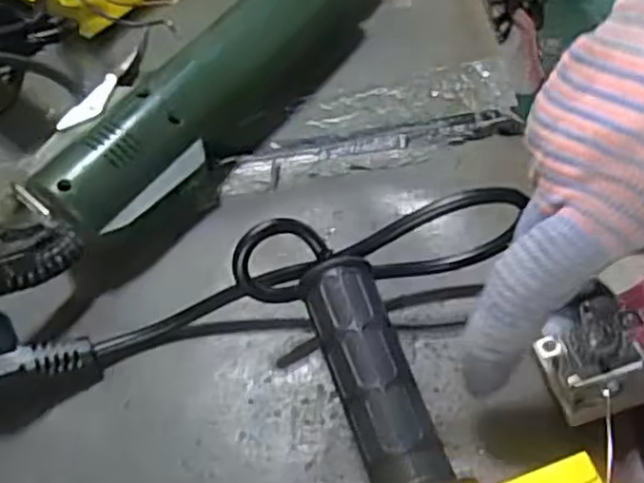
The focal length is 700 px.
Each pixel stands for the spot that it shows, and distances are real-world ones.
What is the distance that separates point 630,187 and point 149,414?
0.622 ft

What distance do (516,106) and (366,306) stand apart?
154 mm

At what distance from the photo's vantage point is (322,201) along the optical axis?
1.045ft

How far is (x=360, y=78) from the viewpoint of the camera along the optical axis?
1.164ft

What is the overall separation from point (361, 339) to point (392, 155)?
12.3 centimetres

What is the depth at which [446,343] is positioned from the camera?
0.27 m

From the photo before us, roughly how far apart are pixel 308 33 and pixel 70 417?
0.21 meters

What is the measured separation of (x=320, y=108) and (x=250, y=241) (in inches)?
4.72

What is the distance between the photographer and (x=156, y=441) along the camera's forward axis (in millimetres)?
263

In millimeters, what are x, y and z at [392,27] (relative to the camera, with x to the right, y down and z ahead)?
(38, -113, 378)

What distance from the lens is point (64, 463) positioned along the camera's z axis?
264 millimetres

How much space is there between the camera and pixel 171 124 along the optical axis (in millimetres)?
307

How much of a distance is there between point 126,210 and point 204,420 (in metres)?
0.09

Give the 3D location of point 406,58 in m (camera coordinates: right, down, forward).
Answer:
(0.044, -0.092, 0.360)

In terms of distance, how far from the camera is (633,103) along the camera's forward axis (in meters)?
0.20

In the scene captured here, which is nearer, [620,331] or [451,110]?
[620,331]

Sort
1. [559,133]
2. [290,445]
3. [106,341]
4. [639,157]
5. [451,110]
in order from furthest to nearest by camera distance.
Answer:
[451,110] → [106,341] → [290,445] → [559,133] → [639,157]

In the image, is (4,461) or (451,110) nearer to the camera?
(4,461)

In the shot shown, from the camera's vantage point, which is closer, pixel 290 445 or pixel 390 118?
pixel 290 445

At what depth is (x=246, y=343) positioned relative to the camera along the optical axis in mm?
279

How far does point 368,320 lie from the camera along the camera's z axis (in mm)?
233

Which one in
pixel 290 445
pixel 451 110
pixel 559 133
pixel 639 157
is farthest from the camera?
pixel 451 110

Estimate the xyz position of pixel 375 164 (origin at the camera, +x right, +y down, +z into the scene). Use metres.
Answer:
(0.025, -0.035, 0.326)
